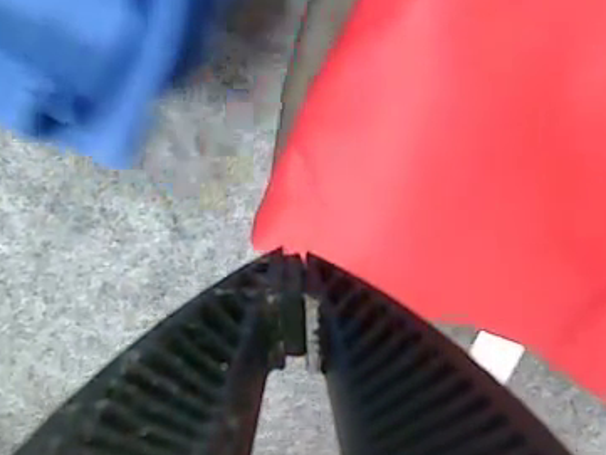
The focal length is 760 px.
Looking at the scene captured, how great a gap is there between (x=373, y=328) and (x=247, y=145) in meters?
0.116

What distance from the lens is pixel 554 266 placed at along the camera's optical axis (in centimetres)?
18.5

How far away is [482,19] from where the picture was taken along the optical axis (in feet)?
0.524

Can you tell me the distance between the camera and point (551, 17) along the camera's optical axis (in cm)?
16.1

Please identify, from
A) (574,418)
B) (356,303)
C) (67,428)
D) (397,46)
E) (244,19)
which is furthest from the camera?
(574,418)

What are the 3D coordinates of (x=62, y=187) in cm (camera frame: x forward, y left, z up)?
(22.8, 7.0, 1.2)

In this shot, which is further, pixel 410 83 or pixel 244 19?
pixel 244 19

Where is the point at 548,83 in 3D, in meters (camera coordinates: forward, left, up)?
(0.166, -0.055, 0.032)

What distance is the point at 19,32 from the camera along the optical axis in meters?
0.194

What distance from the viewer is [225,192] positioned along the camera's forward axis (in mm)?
229

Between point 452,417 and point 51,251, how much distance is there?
0.169 m

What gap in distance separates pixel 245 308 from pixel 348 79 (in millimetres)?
66

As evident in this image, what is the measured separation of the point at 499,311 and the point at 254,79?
0.092 metres

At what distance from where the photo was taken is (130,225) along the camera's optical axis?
0.233m

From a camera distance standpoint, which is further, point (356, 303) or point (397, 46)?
point (397, 46)

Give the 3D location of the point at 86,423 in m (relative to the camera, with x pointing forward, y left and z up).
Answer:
(0.095, 0.026, -0.023)

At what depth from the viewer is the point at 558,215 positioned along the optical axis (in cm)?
17.8

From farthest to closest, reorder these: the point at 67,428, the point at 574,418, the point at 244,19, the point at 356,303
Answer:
1. the point at 574,418
2. the point at 244,19
3. the point at 356,303
4. the point at 67,428

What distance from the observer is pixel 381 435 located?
0.312 feet

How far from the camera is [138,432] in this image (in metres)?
0.095

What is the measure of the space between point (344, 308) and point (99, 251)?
0.433ft

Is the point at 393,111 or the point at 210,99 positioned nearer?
the point at 393,111
